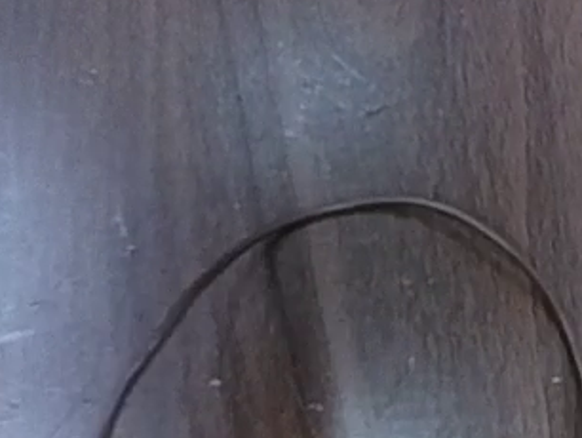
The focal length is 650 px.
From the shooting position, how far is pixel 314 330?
114 mm

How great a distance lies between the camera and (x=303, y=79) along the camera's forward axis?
12.7 centimetres

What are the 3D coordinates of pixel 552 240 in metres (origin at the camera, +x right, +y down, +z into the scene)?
(0.051, 0.004, 0.118)

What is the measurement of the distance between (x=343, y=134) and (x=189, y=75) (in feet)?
0.110

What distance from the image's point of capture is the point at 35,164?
12.2cm

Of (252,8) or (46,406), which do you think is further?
(252,8)

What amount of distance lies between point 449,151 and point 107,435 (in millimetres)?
84

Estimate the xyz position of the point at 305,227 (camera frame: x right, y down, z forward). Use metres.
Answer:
(0.003, 0.002, 0.119)

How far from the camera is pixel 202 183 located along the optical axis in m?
0.121

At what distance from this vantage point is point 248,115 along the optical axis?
4.92 inches

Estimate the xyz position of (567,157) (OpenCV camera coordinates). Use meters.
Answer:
(0.056, -0.013, 0.123)

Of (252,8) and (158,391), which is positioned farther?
(252,8)

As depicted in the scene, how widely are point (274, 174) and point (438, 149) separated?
3.2 centimetres

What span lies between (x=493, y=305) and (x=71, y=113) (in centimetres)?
9.1

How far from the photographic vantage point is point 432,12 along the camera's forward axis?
13.2cm

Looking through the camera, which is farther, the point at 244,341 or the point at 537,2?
the point at 537,2

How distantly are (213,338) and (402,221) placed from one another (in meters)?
0.041

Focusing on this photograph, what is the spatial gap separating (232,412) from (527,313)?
0.057 m

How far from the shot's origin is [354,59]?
5.06 inches

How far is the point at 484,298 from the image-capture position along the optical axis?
0.378 feet

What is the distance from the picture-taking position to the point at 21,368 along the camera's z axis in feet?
0.366
